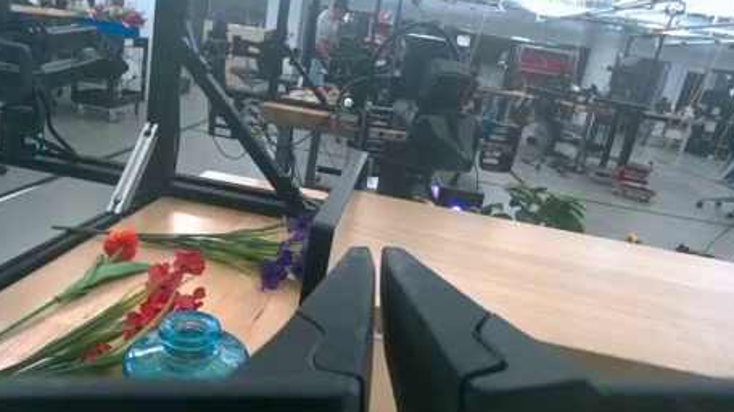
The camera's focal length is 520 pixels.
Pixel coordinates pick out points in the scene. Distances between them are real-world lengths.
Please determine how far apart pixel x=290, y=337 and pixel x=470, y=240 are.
Looks like 28.2 cm.
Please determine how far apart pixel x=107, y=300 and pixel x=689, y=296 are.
Looks like 45.2 cm.
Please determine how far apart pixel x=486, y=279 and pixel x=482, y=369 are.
Looks like 22.6 cm.
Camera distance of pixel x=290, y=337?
Somewhere near 7.0 cm.
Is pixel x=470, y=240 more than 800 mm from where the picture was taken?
nope
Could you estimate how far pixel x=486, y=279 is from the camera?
28.4 cm.
